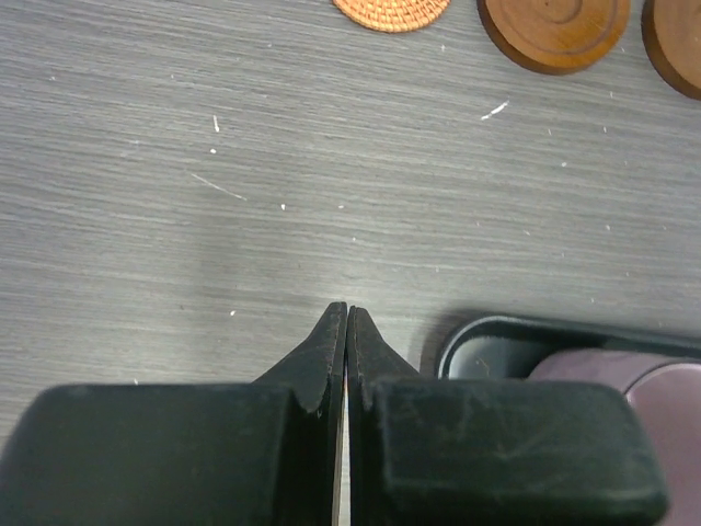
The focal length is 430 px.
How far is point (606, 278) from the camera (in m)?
0.295
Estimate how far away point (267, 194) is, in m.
0.270
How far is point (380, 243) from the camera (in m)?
0.277
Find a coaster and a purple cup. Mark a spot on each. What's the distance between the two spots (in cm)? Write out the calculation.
Coaster: pixel (553, 37), depth ≈ 29.2 cm
Purple cup: pixel (661, 386), depth ≈ 24.7 cm
Difference across the image ≈ 23.1 cm
Depth difference = 29.2 - 24.7 = 4.5 cm
Distance = sqrt(difference across the image^2 + depth difference^2) = sqrt(23.1^2 + 4.5^2) = 23.5 cm
